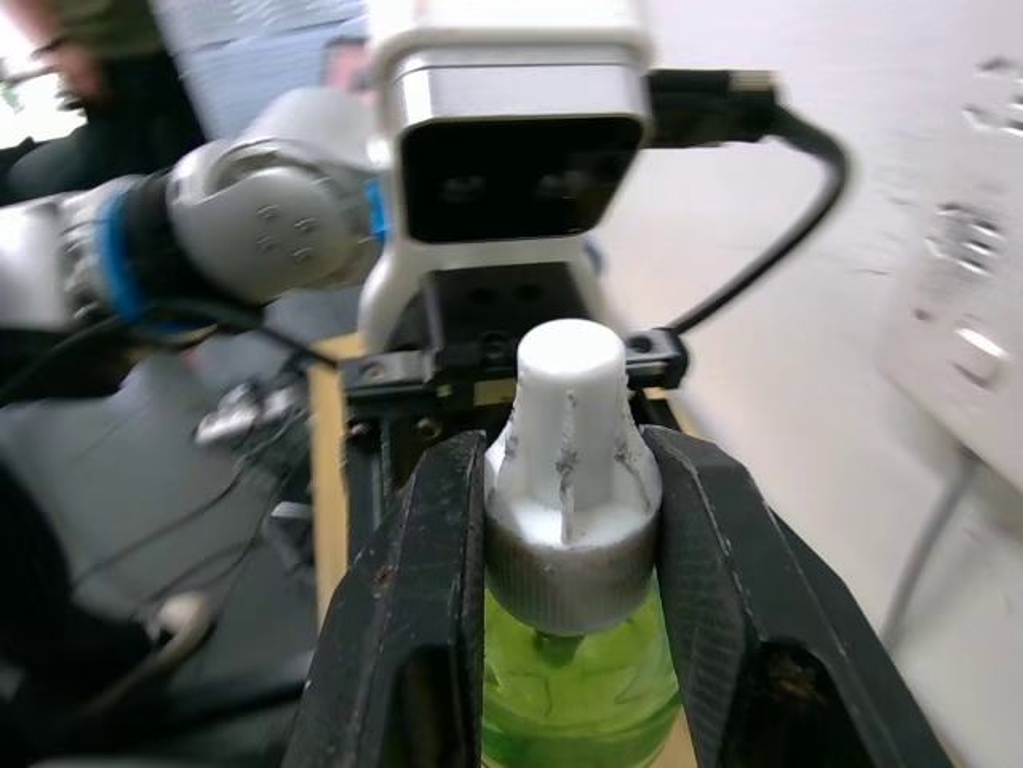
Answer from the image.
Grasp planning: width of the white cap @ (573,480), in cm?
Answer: ~2.3 centimeters
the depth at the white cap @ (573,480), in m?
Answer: ~0.079 meters
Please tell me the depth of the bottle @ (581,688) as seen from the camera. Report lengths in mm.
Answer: ~99 millimeters
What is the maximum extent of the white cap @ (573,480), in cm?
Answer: ~4.4 centimeters
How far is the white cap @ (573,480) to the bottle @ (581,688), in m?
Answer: ~0.042 meters
